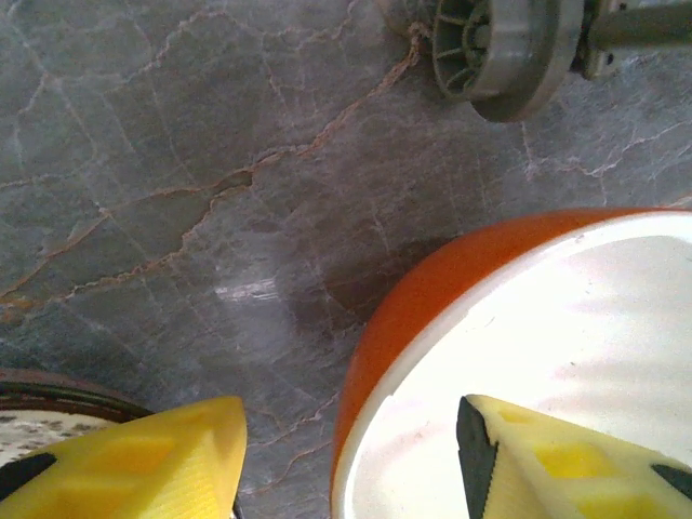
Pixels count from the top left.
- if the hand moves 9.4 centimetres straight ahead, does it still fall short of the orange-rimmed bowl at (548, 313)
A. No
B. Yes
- A
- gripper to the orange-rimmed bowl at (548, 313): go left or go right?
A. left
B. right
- B
